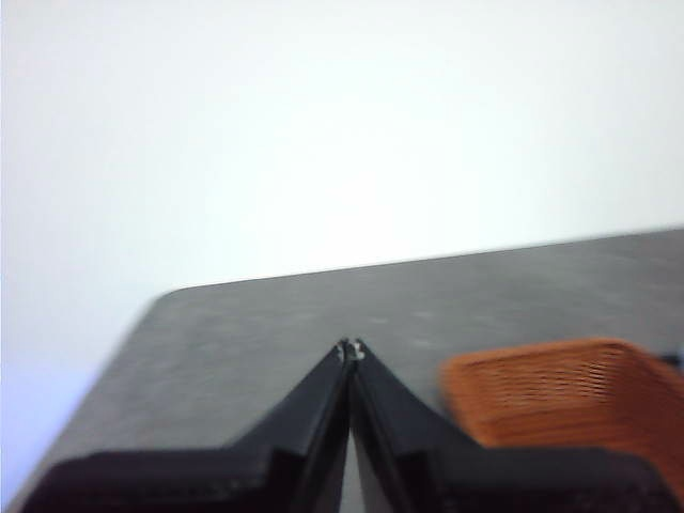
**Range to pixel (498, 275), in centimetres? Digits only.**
75.3

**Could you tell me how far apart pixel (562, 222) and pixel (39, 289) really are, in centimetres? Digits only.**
88.2

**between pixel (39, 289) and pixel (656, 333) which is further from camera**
pixel (39, 289)

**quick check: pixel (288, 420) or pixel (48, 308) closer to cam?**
pixel (288, 420)

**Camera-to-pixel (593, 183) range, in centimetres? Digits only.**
82.4

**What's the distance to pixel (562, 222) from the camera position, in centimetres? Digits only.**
84.9

